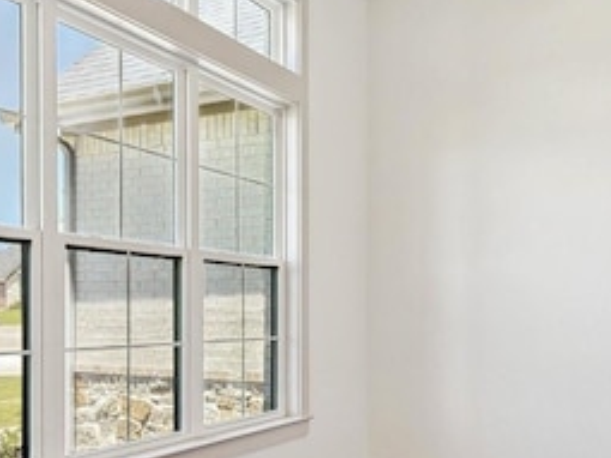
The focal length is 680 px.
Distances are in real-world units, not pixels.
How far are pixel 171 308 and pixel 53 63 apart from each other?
45.3 inches

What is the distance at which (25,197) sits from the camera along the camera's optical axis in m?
2.80

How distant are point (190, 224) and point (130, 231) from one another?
1.11ft

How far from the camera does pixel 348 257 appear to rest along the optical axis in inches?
184

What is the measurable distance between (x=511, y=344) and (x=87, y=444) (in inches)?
103

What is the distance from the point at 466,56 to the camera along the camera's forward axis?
184 inches

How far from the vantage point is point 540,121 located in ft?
14.2

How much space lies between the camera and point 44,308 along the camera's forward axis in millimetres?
2771

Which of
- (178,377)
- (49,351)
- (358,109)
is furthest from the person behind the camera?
(358,109)

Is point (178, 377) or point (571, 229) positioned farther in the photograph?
point (571, 229)

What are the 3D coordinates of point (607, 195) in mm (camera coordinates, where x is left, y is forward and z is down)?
(-1866, 4033, -207)

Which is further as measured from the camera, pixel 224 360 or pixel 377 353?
pixel 377 353

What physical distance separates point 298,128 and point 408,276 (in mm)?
1263

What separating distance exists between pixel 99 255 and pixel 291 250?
138 cm

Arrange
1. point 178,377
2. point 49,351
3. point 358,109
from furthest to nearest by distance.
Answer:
point 358,109
point 178,377
point 49,351

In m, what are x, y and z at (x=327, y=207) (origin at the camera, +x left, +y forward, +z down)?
(-0.17, 4.50, -0.12)

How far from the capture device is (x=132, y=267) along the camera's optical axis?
322 centimetres

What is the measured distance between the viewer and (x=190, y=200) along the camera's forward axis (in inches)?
138

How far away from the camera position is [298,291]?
164 inches

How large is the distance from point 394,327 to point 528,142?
153 centimetres

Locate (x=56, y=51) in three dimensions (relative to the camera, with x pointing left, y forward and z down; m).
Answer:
(0.93, 2.96, -0.66)

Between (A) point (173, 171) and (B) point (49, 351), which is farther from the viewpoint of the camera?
(A) point (173, 171)

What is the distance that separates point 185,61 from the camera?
3.57 m
